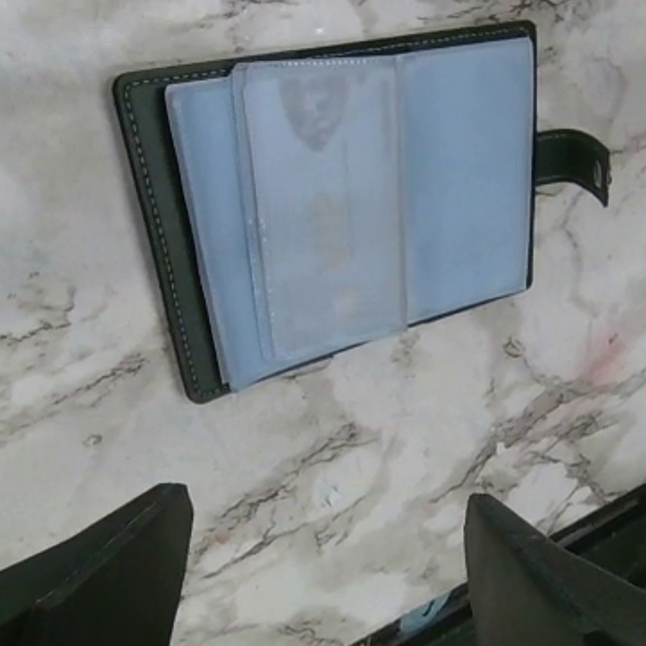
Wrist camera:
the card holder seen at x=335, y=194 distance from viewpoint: 9.2in.
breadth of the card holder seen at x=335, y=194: 3.8in.
